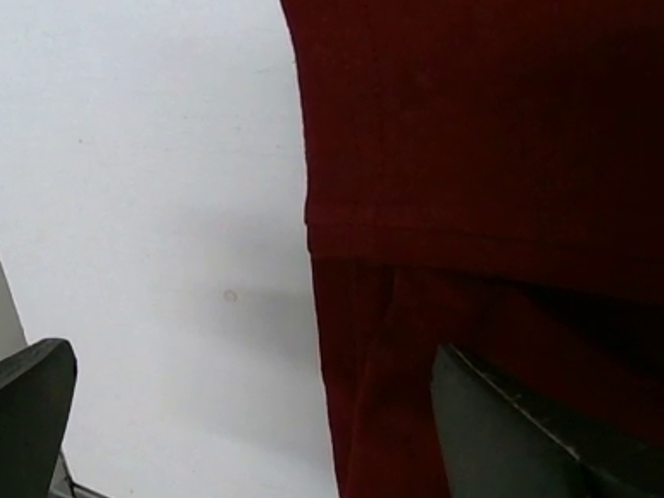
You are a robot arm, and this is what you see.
> Which one is deeper in the image, the point at 421,385 or the red cloth at pixel 561,121?
point at 421,385
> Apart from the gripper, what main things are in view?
A dark red cloth and a white surface.
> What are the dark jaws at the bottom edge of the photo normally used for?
They are used for grasping and holding objects.
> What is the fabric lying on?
The fabric is lying on a white surface.
> I'd like the distance from the camera to the point at 42,399. (in metres) Leave out the unit.
0.126
> Depth of the point at 277,33 from the viewer, in metres? Leave out the unit.
0.169
> How distant is the red cloth at pixel 561,121 from the point at 486,244, in metres? Leave out the unit.
0.030
